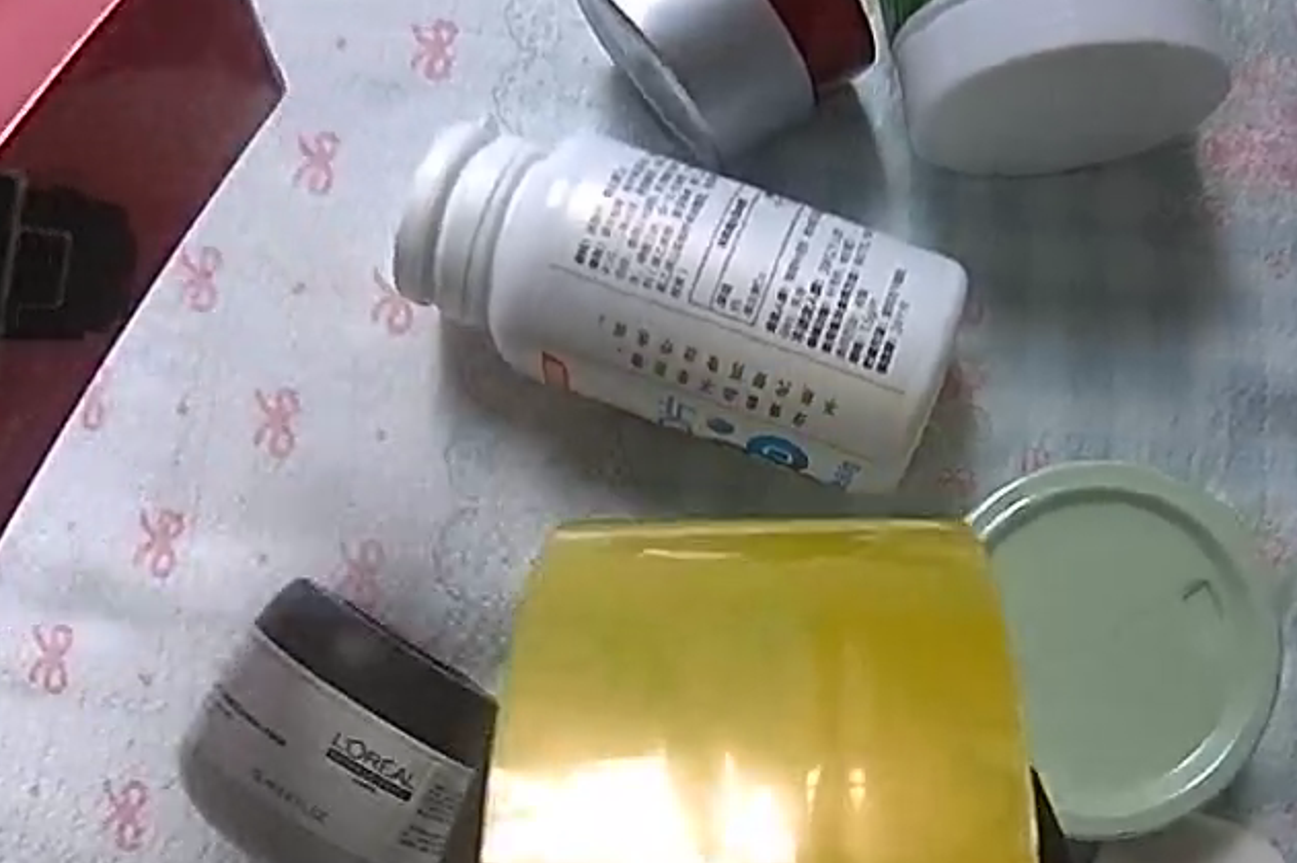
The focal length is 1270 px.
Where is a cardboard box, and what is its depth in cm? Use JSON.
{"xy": [85, 48], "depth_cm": 13.4}
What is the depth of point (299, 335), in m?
0.267
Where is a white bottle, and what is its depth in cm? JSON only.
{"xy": [691, 298], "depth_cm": 22.4}
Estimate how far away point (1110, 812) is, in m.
0.214
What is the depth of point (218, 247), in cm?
26.9
